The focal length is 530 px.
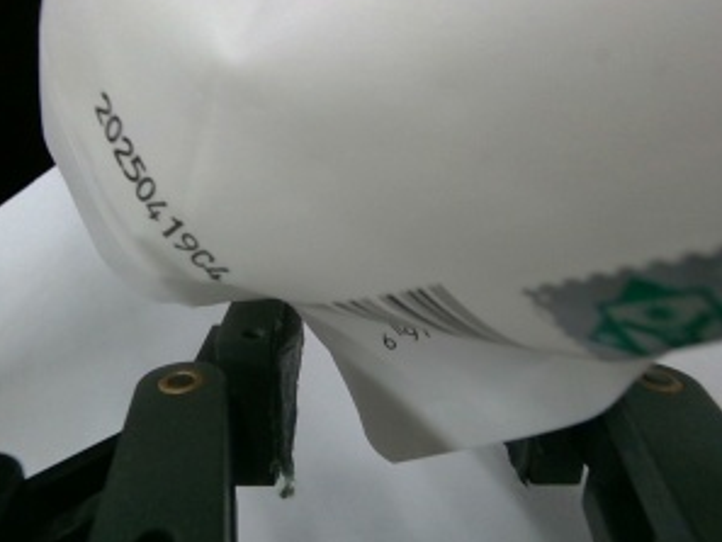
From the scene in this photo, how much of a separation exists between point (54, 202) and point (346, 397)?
0.858 feet

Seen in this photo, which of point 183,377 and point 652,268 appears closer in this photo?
point 652,268

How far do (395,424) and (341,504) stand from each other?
5.2 cm

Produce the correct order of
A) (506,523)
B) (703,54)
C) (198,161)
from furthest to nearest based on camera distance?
(506,523)
(198,161)
(703,54)

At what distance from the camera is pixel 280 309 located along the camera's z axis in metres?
0.086

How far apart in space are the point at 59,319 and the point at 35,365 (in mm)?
23

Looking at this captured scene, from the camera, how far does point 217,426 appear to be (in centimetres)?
6.3

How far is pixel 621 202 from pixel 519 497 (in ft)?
0.276

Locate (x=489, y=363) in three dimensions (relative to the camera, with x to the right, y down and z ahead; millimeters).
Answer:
(16, 12, 67)

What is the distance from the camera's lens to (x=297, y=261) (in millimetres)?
62

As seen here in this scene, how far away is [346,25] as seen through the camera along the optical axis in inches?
1.77

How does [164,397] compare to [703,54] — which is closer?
[703,54]

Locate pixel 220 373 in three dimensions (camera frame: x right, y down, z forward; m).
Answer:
(-0.020, 0.014, 0.073)

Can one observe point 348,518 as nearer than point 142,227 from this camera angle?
No

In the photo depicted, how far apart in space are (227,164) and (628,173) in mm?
39

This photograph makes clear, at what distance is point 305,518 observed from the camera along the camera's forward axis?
0.404 ft

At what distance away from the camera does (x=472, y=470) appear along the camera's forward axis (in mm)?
115

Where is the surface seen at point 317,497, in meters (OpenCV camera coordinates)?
(-0.010, 0.054, 0.125)

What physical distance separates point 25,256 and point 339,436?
0.236 m

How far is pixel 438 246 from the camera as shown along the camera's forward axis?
0.172ft

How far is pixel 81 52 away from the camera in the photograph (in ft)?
0.208

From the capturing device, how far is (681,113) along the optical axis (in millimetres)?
38

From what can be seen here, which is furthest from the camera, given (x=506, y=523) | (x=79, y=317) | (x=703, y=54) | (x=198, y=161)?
(x=79, y=317)
